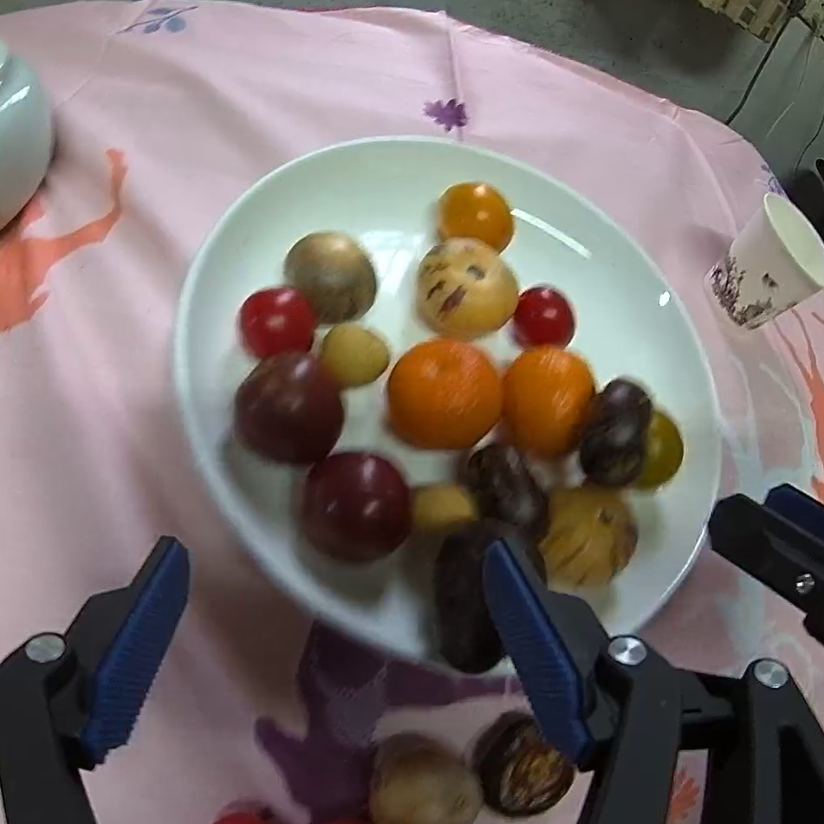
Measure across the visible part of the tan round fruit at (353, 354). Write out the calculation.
Actual size: about 2.6 cm
Edge pixels: (329, 330), (377, 378)
Size in the image = sqrt((377 - 329)^2 + (378 - 330)^2) = 68 px
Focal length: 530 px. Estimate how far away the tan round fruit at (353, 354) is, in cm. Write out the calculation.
Distance from the camera = focal length * actual size / size in the image = 530 * 2.6 / 68 = 20.3 cm
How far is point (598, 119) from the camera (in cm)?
34.3
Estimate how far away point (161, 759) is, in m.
0.153
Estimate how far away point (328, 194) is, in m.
0.244
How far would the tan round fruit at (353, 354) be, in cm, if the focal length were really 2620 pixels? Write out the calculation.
Distance from the camera = focal length * actual size / size in the image = 2620 * 2.6 / 68 = 100.2 cm
